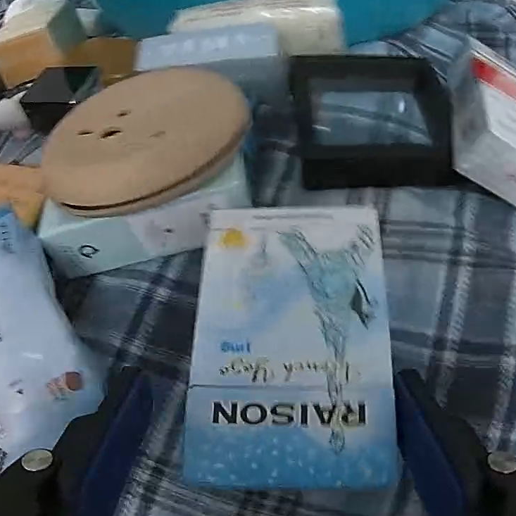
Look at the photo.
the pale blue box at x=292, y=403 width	2 inches.
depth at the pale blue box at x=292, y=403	4 inches.
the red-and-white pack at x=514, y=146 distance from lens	5 inches.
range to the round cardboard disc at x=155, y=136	5 inches.
